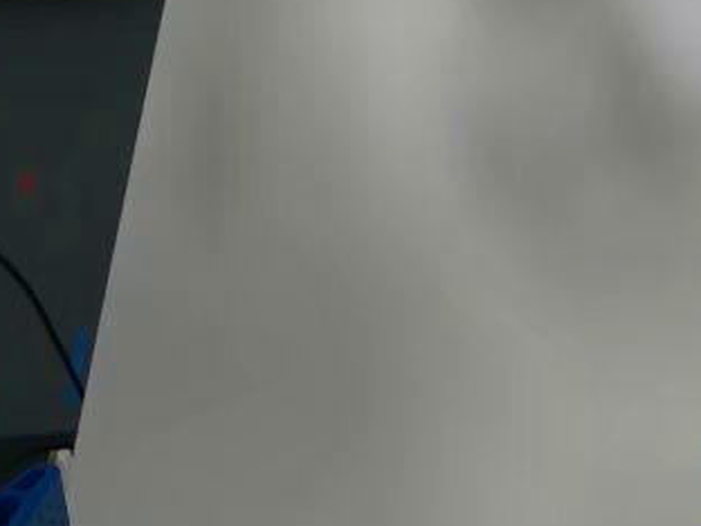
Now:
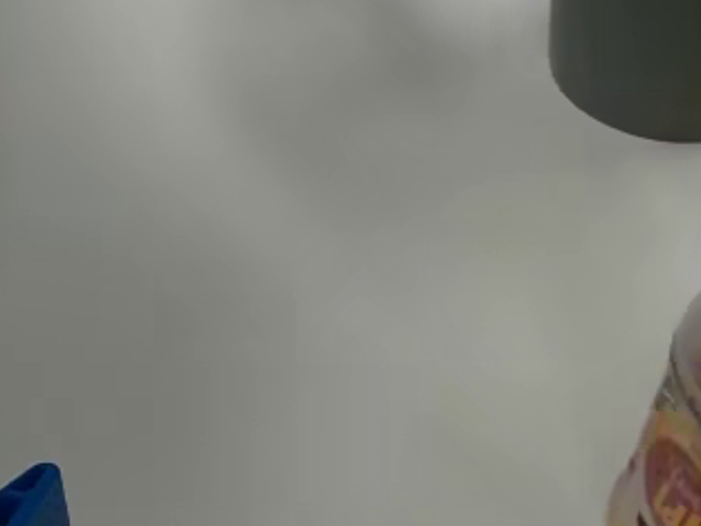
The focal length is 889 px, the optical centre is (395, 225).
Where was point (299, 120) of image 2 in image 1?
[523, 174]
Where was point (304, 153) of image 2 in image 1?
[522, 209]
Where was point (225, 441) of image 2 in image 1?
[409, 475]
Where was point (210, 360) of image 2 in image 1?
[406, 396]
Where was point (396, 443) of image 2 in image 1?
[563, 513]
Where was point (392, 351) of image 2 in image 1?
[573, 422]
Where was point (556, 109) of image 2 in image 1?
out of view
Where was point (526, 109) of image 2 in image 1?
out of view
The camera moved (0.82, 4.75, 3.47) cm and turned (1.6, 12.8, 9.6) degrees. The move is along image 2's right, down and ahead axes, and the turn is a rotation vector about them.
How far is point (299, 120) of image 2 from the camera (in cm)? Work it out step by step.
Match in image 1: (523, 174)
Lens distortion: small
With the camera's turn undone = (523, 174) rotated by (-1.6, -12.8, -9.6) degrees = (316, 195)
Shift in y = 195 - 120 = 75 px
Pixels from centre = 195 - 225 = -30 px
Depth = (focal length * move down - pixels from centre * move ahead) / shift = (889 * 4.75 - (-30) * 3.47) / 75 = (4222.75 - (-104.1)) / 75 = 4326.85 / 75 = 57.7 cm
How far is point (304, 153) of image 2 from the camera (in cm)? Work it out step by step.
Match in image 1: (522, 209)
Lens distortion: small
With the camera's turn undone = (522, 209) rotated by (-1.6, -12.8, -9.6) degrees = (321, 230)
Shift in y = 230 - 153 = 77 px
Pixels from centre = 230 - 225 = 5 px
Depth = (focal length * move down - pixels from centre * move ahead) / shift = (889 * 4.75 - 5 * 3.47) / 77 = (4222.75 - 17.35) / 77 = 4205.4 / 77 = 54.6 cm
